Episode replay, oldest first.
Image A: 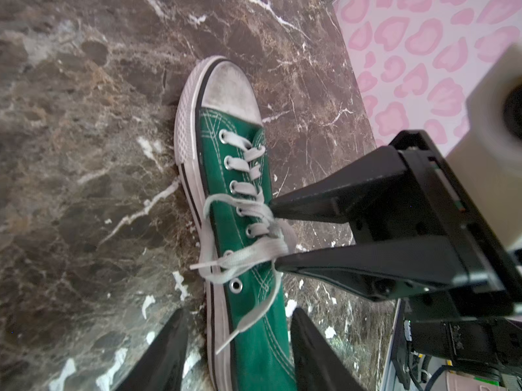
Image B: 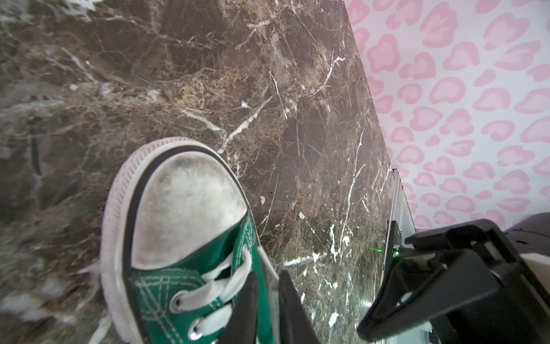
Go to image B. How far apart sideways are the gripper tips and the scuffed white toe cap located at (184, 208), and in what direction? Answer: Left: 0.041 meters
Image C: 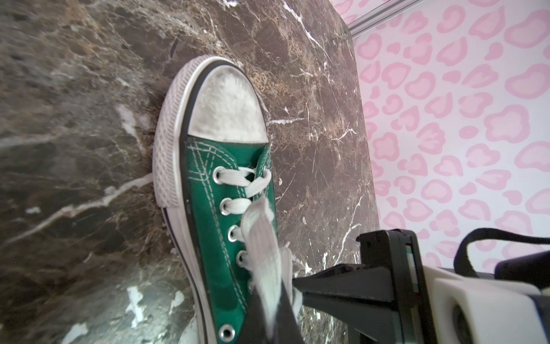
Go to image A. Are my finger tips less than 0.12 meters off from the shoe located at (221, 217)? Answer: Yep
